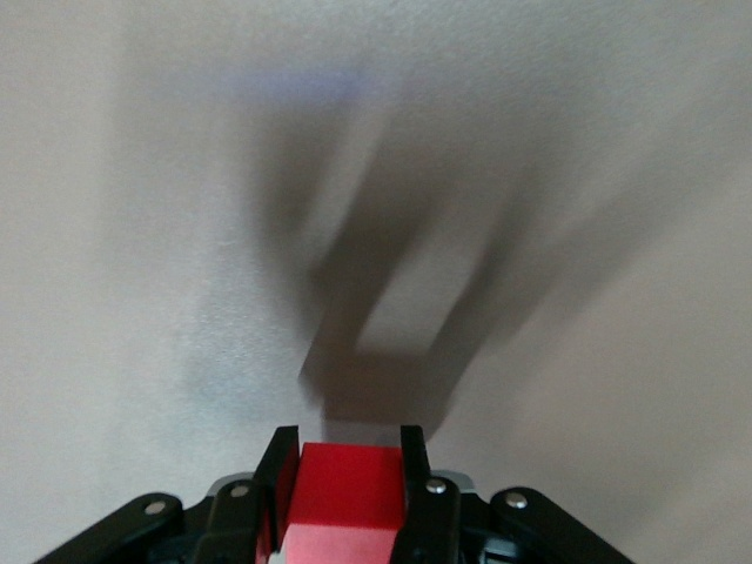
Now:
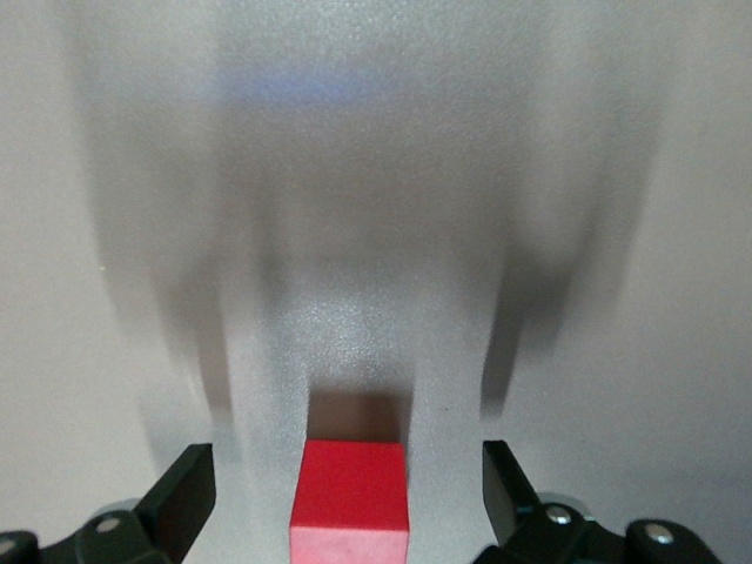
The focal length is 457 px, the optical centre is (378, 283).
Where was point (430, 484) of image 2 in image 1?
out of view
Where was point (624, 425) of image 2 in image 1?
out of view
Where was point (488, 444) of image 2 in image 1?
on the gripper
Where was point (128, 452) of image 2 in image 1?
out of view
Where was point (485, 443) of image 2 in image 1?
on the gripper
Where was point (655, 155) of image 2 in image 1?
out of view
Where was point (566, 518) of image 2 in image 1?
on the gripper
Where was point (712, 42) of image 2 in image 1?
out of view
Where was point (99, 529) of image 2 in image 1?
on the gripper
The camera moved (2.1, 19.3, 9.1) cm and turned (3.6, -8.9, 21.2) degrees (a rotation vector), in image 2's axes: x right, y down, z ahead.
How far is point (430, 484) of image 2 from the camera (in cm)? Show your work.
Same point in image 1: out of view, so can't triangulate
Estimated depth ≈ 17.3 cm
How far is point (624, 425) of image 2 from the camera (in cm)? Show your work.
Same point in image 1: out of view, so can't triangulate
Estimated depth ≈ 16.2 cm
